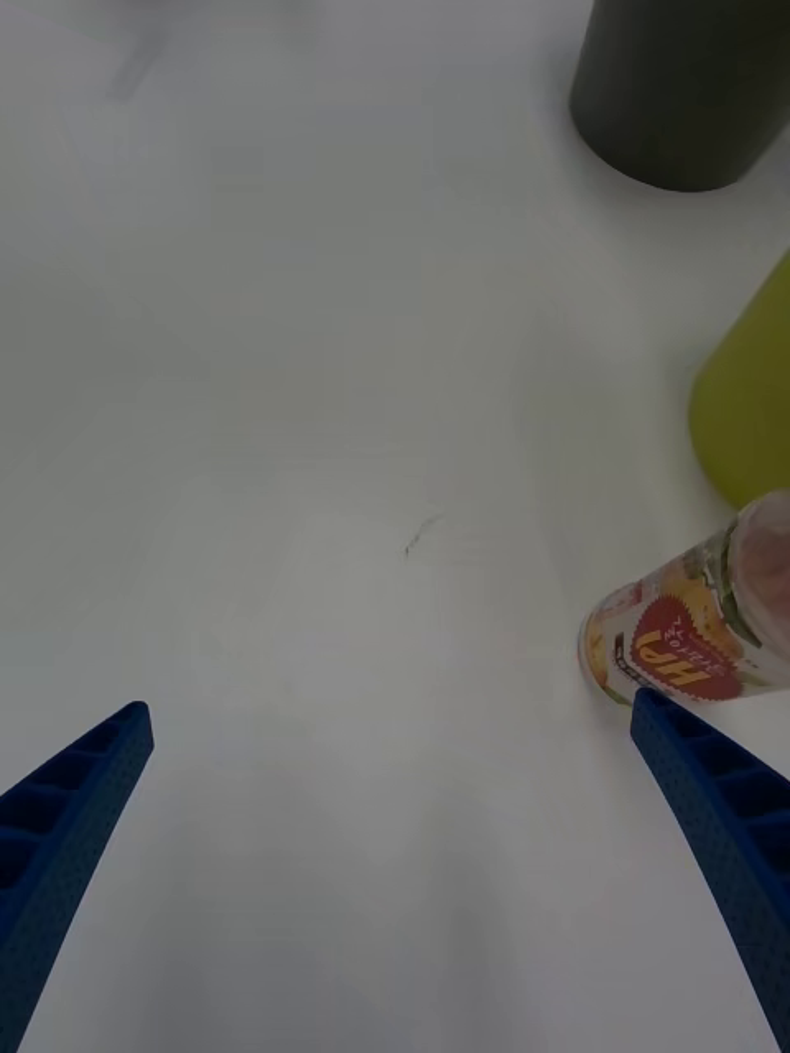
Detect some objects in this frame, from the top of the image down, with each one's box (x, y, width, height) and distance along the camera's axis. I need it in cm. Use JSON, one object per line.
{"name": "dark gray cup", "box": [571, 0, 219, 191], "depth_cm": 41.2}
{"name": "yellow-green cup", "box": [690, 252, 100, 256], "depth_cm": 35.3}
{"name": "small printed can", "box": [579, 490, 211, 216], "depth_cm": 22.8}

